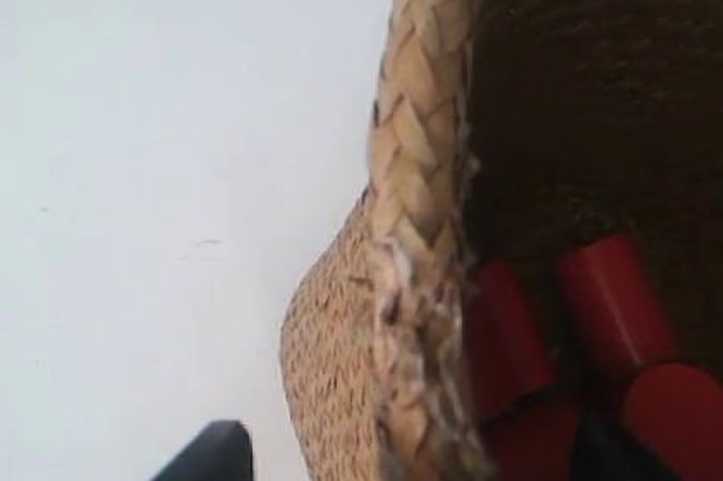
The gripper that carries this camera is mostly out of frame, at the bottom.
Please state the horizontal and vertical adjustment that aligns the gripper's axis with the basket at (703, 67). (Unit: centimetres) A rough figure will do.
9 right, 3 up

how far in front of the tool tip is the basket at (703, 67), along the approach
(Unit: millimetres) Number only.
176

